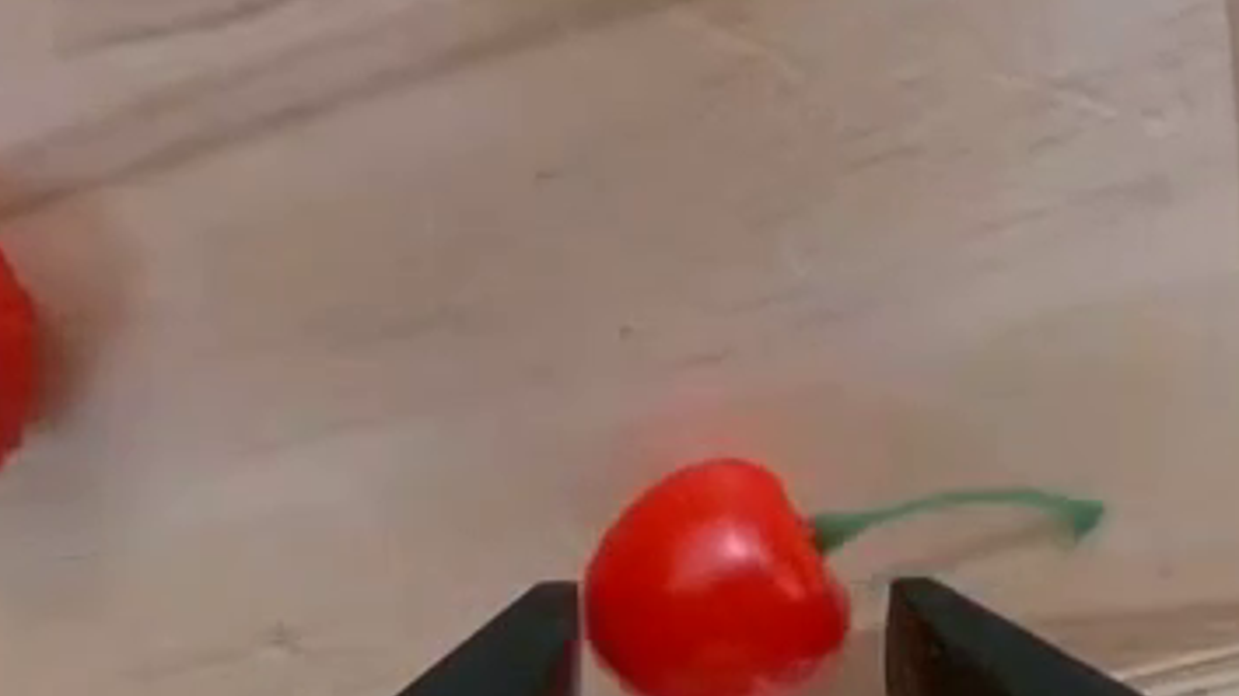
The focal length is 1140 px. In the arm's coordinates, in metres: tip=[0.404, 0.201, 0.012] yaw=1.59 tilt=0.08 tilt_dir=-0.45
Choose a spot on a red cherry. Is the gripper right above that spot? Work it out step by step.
Red cherry: pixel (719, 585)
Where the gripper would land: (752, 626)
Gap right in the picture ≈ -0.003 m
Gap up in the picture ≈ 0.004 m
Picture right, in the arm's axes = (cos(yaw), sin(yaw)) = (cos(1.59), sin(1.59)) = (-0.019, 1.000)
Picture up, in the arm's axes = (-sin(yaw), cos(yaw)) = (-1.000, -0.019)
Move = gap right × picture right + gap up × picture up = -0.003 × (-0.019, 1.000) + 0.004 × (-1.000, -0.019) = (-0.004, -0.003) m
New position = tip + move = (0.404, 0.201) + (-0.004, -0.003) = (0.400, 0.198) m
Distance to move = √((-0.004)² + (-0.003)²) = 0.005 m
Lined up (within 0.02 m)? 0.005 < 0.02, so yes
